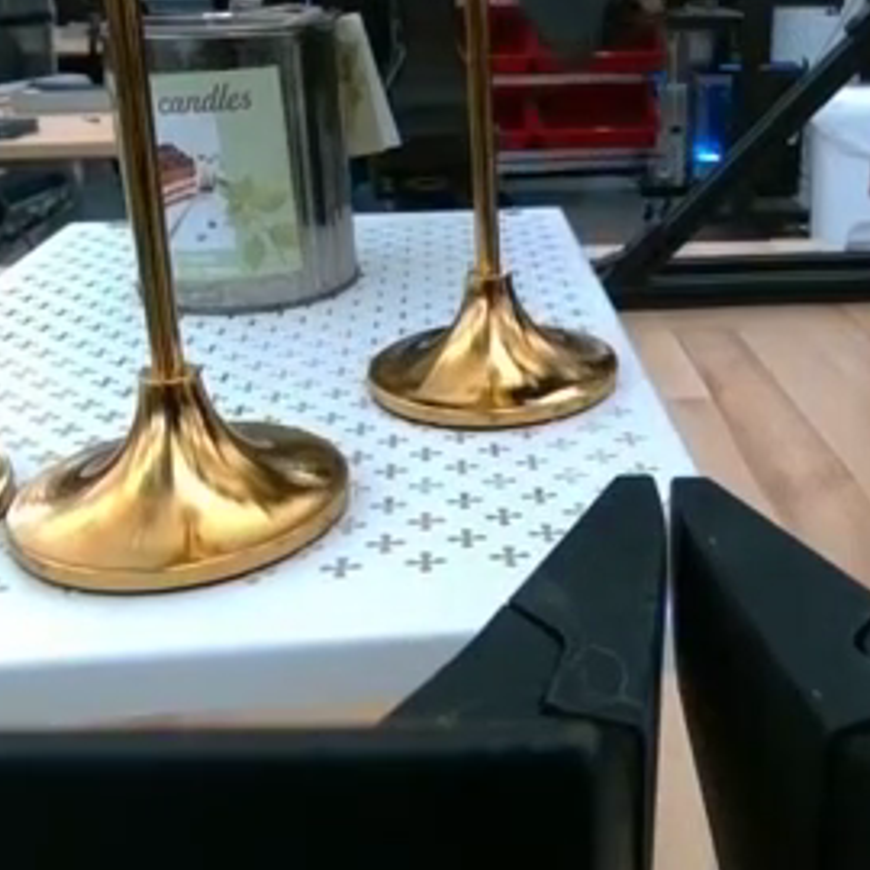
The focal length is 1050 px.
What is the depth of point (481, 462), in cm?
23.9
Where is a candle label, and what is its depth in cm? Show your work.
Location: (223, 146)
Opposite edges: (215, 72), (239, 280)
Apparent size = sqrt((239 - 215)**2 + (280 - 72)**2) = 209 px
Actual size ~ 6.3 cm
Depth = focal length * actual size / apparent size = 1050 * 6.3 / 209 = 31.7 cm
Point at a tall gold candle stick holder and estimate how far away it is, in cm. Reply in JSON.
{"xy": [194, 501], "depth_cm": 19.6}
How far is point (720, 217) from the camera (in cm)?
75.3
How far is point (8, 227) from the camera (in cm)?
264.4
